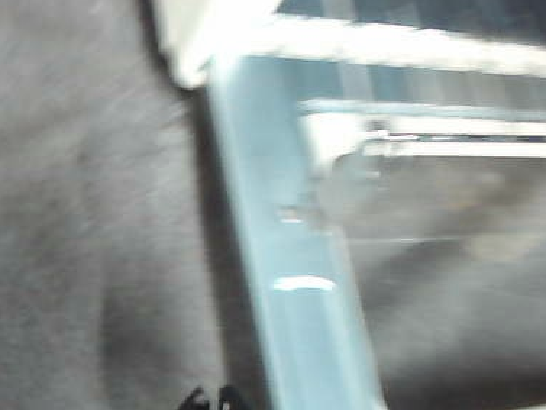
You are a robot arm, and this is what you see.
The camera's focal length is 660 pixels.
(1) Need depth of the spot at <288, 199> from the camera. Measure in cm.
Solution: Around 20.6 cm.
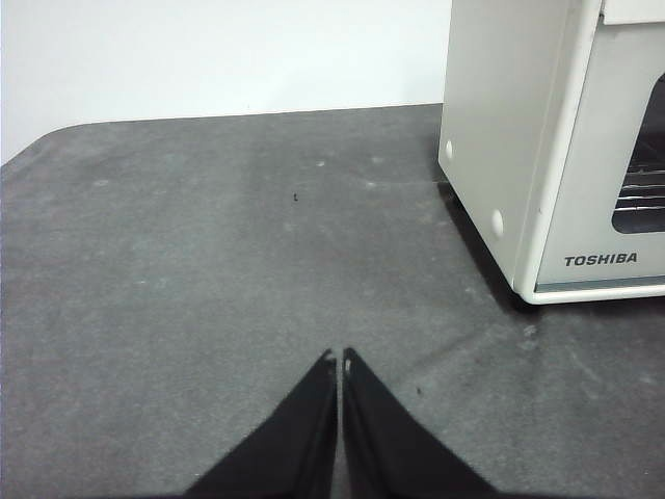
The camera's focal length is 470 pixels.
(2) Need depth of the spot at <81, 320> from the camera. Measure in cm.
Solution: Around 32.9 cm.
